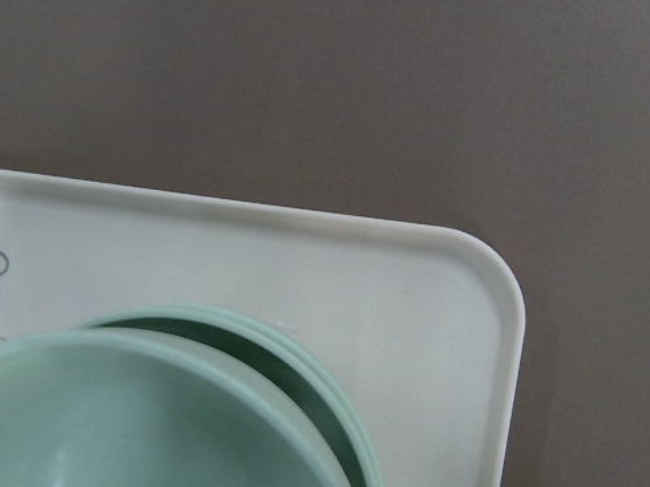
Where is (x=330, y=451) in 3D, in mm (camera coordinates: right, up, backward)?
(2, -75, -218)

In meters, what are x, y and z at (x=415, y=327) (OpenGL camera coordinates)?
(0.036, -0.033, -0.242)

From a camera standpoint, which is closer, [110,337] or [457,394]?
[110,337]

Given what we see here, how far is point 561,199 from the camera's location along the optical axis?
0.775 ft

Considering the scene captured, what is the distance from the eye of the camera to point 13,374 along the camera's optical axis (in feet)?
0.619

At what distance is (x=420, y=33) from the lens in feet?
0.799

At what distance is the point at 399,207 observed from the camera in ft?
0.804

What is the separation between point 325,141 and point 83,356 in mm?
122

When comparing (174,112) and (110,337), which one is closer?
(110,337)

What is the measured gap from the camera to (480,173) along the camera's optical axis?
0.789 ft

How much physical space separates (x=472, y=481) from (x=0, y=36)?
0.273 m

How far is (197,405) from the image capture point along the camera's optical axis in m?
0.203

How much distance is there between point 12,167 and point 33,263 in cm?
4.3

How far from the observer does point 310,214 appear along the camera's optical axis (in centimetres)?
24.4

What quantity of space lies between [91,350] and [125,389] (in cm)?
1.8

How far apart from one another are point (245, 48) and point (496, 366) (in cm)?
16.2

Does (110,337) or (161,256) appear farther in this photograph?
(161,256)

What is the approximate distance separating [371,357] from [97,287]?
120 mm

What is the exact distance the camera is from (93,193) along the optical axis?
25.9cm

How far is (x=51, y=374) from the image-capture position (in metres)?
0.193

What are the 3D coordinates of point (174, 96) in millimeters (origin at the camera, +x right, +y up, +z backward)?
(-63, 62, -258)
